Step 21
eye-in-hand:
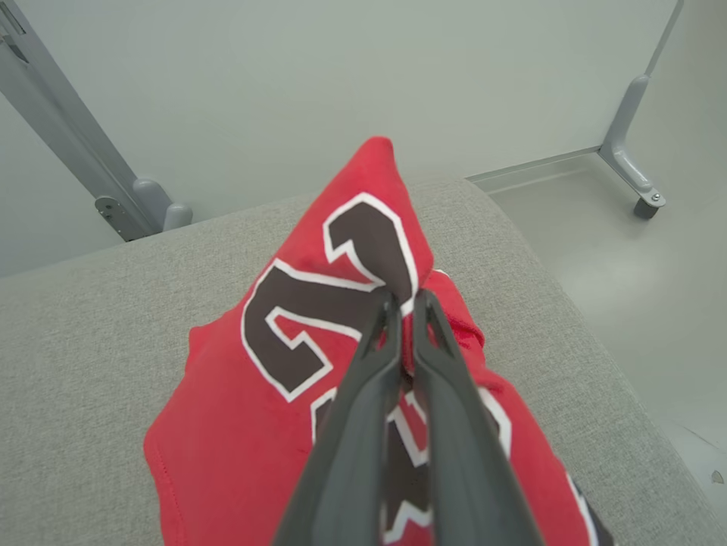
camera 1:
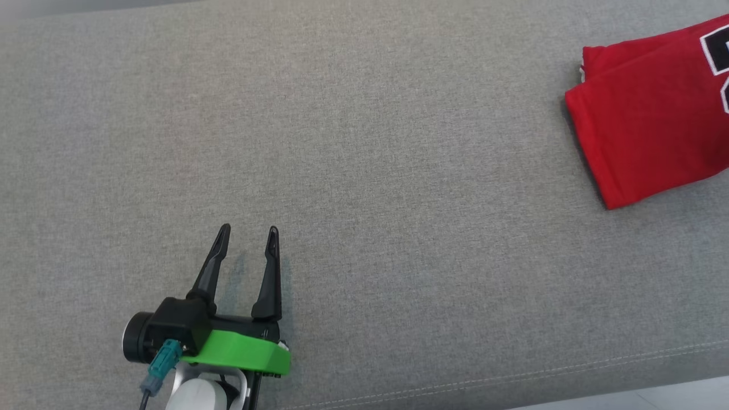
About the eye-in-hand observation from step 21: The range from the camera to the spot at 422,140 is 0.717 m.
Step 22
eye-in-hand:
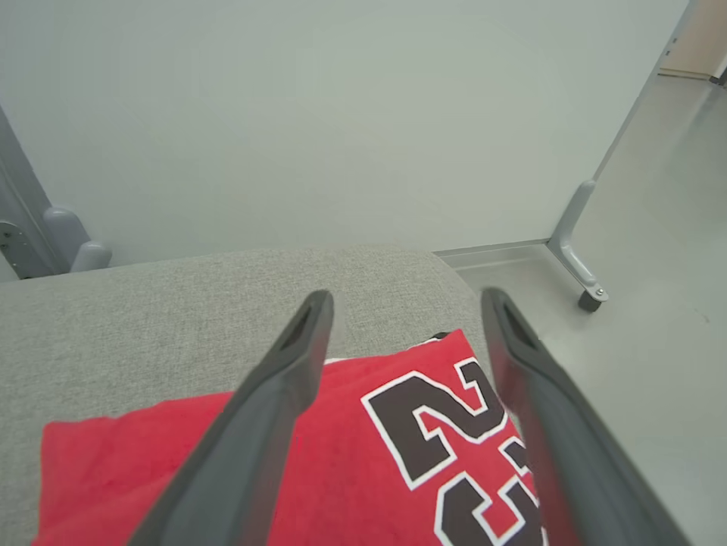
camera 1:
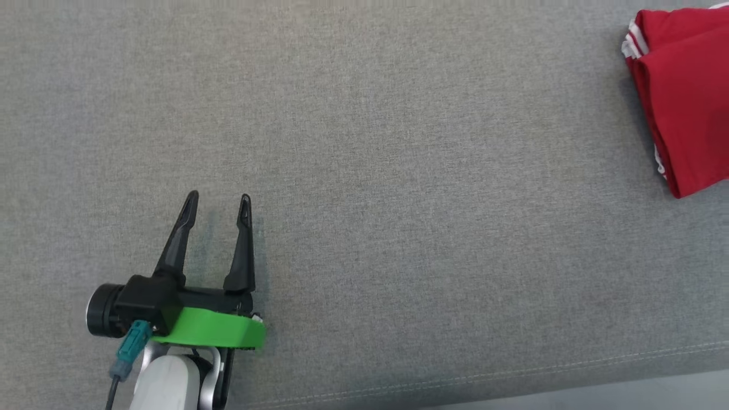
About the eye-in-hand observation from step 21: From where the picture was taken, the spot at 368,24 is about 0.538 m away.
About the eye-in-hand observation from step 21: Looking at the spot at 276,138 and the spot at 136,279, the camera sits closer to the spot at 136,279.
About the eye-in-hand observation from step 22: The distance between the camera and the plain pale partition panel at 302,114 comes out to 0.547 m.
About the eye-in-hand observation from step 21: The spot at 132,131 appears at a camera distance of 0.565 m.
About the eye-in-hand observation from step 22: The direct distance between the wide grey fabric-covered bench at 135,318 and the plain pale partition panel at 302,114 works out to 0.389 m.
